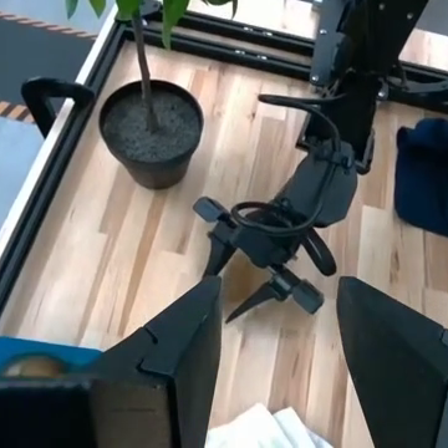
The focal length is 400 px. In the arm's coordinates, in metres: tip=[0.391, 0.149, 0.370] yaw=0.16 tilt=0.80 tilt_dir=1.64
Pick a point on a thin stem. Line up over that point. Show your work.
Thin stem: pixel (152, 123)
Spot straight below the gripper: (228, 392)
Error right in the image ≈ -0.102 m
Error up in the image ≈ 0.287 m
Image right, in the arm's axes = (cos(yaw), sin(yaw)) = (cos(0.16), sin(0.16)) = (0.987, 0.159)
Image up, in the arm's axes = (-sin(yaw), cos(yaw)) = (-0.159, 0.987)
Move = error right * image right + error up * image up = -0.102 * (0.987, 0.159) + 0.287 * (-0.159, 0.987) = (-0.146, 0.267) m
Goal = tip + move = (0.391, 0.149) + (-0.146, 0.267) = (0.245, 0.416) m
Length of the move = sqrt((-0.146)^2 + 0.267^2) = 0.304 m
Lined up before the move (within 0.02 m)? 0.304 >= 0.02, so no
